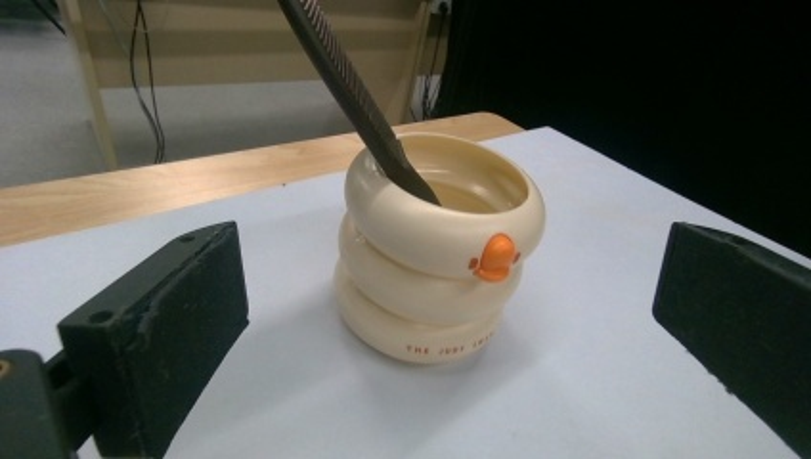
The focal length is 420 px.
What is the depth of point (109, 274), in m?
0.243
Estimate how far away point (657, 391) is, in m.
0.248
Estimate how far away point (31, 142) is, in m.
1.518
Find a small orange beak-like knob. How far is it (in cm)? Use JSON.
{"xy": [494, 257], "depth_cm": 17.7}
